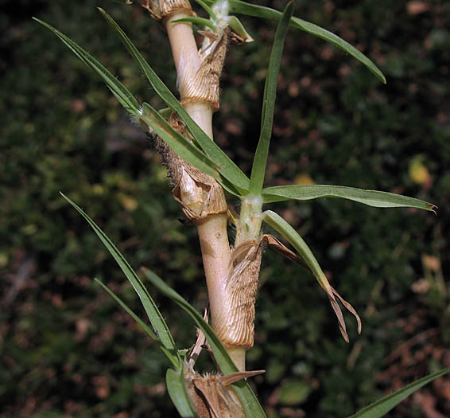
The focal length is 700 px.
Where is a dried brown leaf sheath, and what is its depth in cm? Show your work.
Position in the image: (239, 297)
Edge pixels: (230, 346), (249, 240)
Size in the image = √((249 − 230)² + (346 − 240)²) = 108 px
Real size ≈ 1.5 cm
Depth = focal length × real size / size in the image = 700 × 1.5 / 108 = 9.7 cm
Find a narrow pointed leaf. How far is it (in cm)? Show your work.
Position in the image: (185, 117)
Edge pixels: (99, 9), (247, 192)
Size in the image = √((247 − 99)² + (192 − 9)²) = 235 px
Real size ≈ 3.2 cm
Depth = focal length × real size / size in the image = 700 × 3.2 / 235 = 9.5 cm
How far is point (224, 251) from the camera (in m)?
0.098
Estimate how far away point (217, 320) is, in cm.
9.5
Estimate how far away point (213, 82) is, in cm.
10.3
